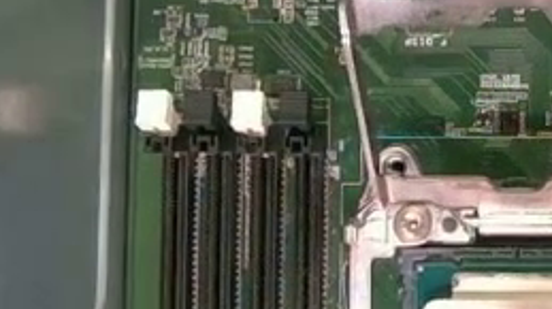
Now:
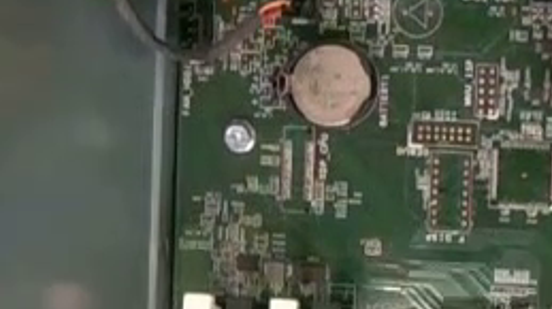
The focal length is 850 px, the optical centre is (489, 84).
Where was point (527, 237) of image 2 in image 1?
[516, 36]
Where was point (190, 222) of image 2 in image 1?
[150, 38]
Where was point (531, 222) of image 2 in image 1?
[519, 20]
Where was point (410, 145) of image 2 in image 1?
out of view
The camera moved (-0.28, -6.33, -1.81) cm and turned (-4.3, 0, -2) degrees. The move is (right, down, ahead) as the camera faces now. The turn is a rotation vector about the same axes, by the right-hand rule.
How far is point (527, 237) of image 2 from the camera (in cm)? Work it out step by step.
Same point in image 1: (516, 36)
Lens distortion: small
With the camera's turn undone = (516, 36) rotated by (4.3, 0, 2) degrees = (519, -27)
Parallax in y = -27 - 237 = -264 px
Pixels from centre = -27 - 84 = -111 px
Depth = (focal length * move down - pixels from centre * move ahead) / parallax = (850 * (-6.33) - (-111) * (-1.81)) / (-264) = (-5380.5 - 200.91) / (-264) = -5581.41 / (-264) = 21.1 cm
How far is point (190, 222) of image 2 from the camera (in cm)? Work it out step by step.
Same point in image 1: (150, 38)
Lens distortion: small
With the camera's turn undone = (150, 38) rotated by (4.3, 0, 2) degrees = (150, -38)
Parallax in y = -38 - 222 = -260 px
Pixels from centre = -38 - 84 = -122 px
Depth = (focal length * move down - pixels from centre * move ahead) / parallax = (850 * (-6.33) - (-122) * (-1.81)) / (-260) = (-5380.5 - 220.82) / (-260) = -5601.32 / (-260) = 21.5 cm
